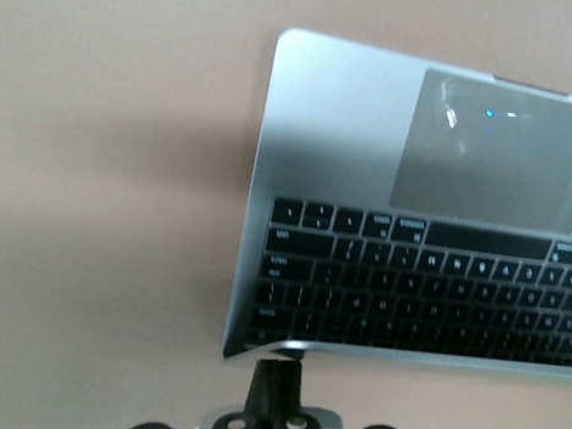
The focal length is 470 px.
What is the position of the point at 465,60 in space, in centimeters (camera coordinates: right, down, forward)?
(10.3, -8.8, 26.3)

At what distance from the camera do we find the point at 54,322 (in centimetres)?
29.3

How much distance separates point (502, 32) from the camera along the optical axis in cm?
26.0

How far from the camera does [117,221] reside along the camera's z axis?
27.4 cm

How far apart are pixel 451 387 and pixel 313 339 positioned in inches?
4.78

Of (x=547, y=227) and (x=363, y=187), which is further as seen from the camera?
(x=547, y=227)

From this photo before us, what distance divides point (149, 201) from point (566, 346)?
1.049ft

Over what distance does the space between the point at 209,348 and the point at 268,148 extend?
0.140 m

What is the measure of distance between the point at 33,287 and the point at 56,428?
0.107 m

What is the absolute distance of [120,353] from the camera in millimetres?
306

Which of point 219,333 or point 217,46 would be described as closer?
point 217,46

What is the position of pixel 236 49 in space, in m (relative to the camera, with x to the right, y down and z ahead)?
(-0.026, -0.087, 0.247)

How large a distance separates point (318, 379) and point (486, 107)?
21.2cm

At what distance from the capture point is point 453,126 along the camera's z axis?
0.893 feet

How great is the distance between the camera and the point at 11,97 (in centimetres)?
24.3

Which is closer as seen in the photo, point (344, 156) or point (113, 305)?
point (344, 156)

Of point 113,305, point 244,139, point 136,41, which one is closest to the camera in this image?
point 136,41

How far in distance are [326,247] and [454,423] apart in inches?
7.73

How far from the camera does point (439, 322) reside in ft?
1.057

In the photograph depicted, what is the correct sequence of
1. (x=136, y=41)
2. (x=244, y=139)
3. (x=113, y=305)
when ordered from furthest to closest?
(x=113, y=305)
(x=244, y=139)
(x=136, y=41)

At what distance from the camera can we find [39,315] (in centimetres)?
29.0

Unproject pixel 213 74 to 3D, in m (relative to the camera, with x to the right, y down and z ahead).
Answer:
(-0.038, -0.074, 0.251)

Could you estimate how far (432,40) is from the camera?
257 mm
